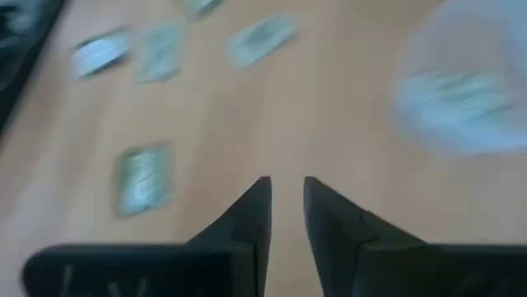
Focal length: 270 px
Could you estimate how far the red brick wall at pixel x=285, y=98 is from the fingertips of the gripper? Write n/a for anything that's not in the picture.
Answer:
n/a
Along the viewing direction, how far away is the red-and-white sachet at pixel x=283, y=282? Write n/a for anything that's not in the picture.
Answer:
n/a
Do you need to move left to be aligned with the sachet at pixel x=145, y=178? Write n/a for anything that's not in the picture.
Answer:
yes
